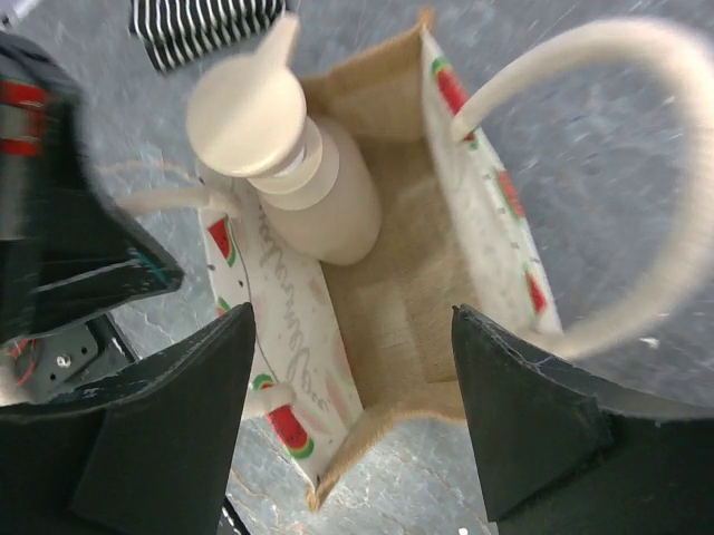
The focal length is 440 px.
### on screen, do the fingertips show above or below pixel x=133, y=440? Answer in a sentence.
In the photo, the fingertips are above pixel x=133, y=440.

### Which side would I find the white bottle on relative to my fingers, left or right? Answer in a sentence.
Aligning the TCP with the white bottle requires a shift to the left.

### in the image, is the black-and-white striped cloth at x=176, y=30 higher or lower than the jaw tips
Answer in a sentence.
The black-and-white striped cloth at x=176, y=30 is higher in the image.

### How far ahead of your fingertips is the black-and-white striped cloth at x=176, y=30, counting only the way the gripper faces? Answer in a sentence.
The remaining forward travel before the fingers are even with the black-and-white striped cloth at x=176, y=30 is 31.0 cm.

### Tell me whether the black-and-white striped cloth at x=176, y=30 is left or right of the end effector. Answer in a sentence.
The lateral correction needed for the black-and-white striped cloth at x=176, y=30 is to the left.

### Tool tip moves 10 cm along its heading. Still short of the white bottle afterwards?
No.

